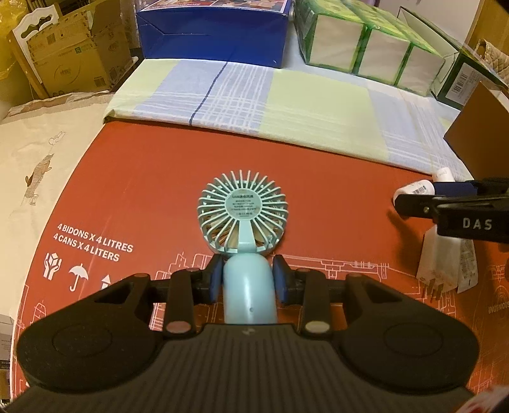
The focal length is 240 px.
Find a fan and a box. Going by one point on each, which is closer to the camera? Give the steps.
Fan: at (242, 214), depth ≈ 14.8 cm
Box: at (228, 30), depth ≈ 26.5 cm
Comparison: 14.8 < 26.5
Closer: fan
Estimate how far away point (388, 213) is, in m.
0.199
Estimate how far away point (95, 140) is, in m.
0.231
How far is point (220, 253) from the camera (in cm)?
14.4
